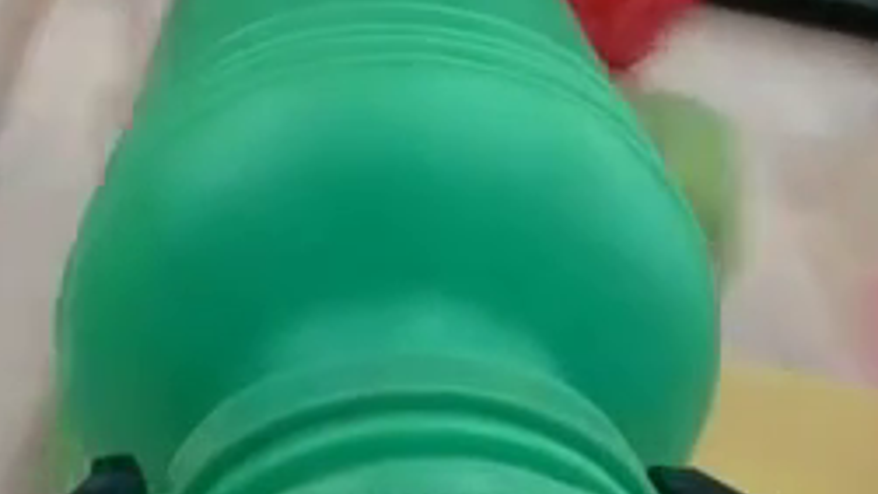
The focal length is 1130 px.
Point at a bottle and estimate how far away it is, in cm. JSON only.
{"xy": [386, 317], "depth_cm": 9.7}
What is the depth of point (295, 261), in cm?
10.1
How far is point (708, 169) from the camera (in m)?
0.37
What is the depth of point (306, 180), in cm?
10.1
